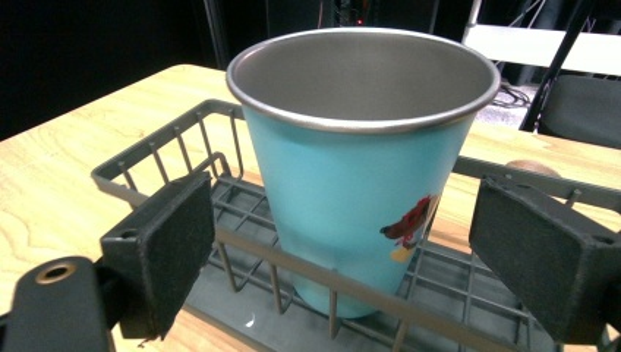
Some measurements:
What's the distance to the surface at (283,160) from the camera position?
Roughly 9.4 cm from the viewpoint.
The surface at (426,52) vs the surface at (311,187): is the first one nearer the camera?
No.
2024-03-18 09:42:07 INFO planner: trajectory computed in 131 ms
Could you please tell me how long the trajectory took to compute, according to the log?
The trajectory took 131 ms to compute.
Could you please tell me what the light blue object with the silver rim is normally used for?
It is normally used for holding a drink.
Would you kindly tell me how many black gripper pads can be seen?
There are two black gripper pads.
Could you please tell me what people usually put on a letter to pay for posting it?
A postage stamp
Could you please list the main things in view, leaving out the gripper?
Blue cup, grey wire basket, wooden table
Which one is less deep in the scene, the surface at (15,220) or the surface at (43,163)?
It looks like the surface at (15,220) is nearer.
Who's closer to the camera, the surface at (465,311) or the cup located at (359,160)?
The cup located at (359,160) is closer to the camera.
